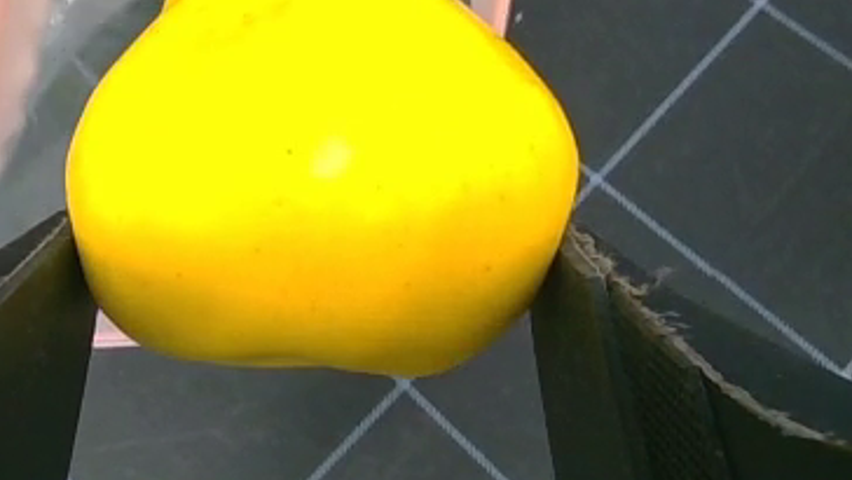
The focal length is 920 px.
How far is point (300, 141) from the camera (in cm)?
11.1
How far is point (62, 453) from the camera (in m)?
0.126
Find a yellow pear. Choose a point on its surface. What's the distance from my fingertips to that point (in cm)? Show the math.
Where the fingertips would meet: pixel (314, 245), depth ≈ 14.9 cm
Yellow pear: pixel (324, 172), depth ≈ 11.0 cm
Ahead = object depth − fingertip depth = 11.0 − 14.9 = -3.9 cm
Right of the fingertips ≈ 0.2 cm
Down from the fingertips ≈ -1.3 cm
Distance = √(ahead² + right² + down²) = √((-3.9)² + 0.2² + (-1.3)²) = 4.1 cm
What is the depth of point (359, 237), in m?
0.110
